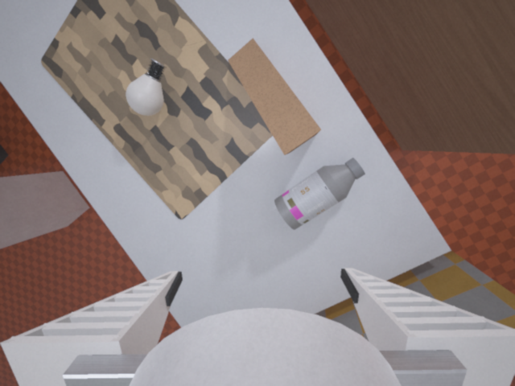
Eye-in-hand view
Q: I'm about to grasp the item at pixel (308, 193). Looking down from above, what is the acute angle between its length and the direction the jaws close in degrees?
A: 36
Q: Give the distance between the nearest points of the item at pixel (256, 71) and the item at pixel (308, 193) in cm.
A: 4.5
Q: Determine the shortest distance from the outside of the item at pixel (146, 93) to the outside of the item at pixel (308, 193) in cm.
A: 24.0
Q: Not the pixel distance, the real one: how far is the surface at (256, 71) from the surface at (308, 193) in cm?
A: 19.1
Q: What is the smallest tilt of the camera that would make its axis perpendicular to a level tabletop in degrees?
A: 16
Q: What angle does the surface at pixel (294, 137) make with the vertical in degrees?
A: 59
